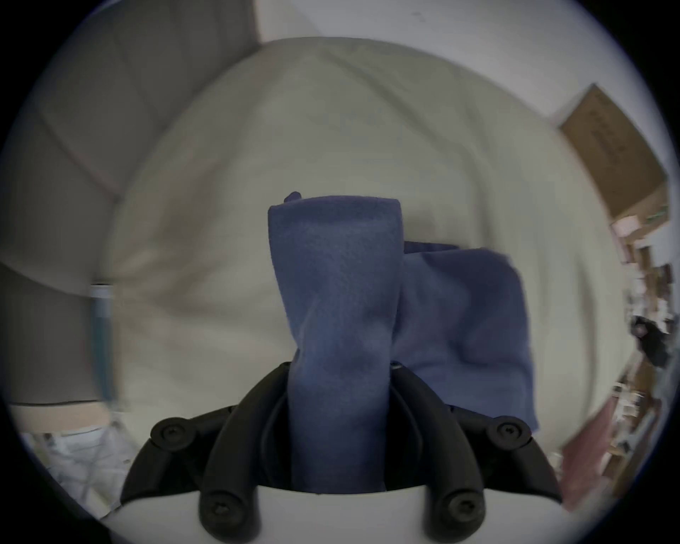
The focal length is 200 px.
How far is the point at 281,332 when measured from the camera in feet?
0.466

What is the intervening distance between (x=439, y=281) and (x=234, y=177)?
0.723 feet

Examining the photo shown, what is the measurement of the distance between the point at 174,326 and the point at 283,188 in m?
0.165

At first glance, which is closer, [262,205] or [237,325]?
[237,325]

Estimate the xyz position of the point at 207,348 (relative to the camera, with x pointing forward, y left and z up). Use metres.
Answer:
(0.136, 0.109, -0.063)

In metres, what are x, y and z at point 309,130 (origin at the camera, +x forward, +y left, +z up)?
(0.197, 0.037, 0.168)

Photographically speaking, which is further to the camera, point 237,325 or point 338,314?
point 237,325

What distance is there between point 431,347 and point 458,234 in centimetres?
10.6

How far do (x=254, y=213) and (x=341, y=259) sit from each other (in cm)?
12.9

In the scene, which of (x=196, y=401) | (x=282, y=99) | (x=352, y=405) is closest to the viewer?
(x=352, y=405)

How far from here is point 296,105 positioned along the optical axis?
8.41 inches

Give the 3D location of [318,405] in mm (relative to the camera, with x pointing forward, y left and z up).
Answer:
(67, 8, -51)

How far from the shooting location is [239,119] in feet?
0.683

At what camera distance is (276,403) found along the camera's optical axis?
0.066m

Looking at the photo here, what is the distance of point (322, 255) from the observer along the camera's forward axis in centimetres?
7.8

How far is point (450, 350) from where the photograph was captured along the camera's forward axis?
14.6 cm

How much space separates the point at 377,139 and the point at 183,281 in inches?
9.85

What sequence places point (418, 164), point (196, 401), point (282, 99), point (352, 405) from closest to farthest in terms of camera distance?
point (352, 405) < point (196, 401) < point (418, 164) < point (282, 99)

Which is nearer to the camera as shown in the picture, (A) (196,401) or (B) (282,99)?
(A) (196,401)

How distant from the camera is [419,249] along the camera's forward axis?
0.161 metres

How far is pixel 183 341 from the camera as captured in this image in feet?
0.447

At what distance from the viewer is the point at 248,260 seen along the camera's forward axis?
0.156 m
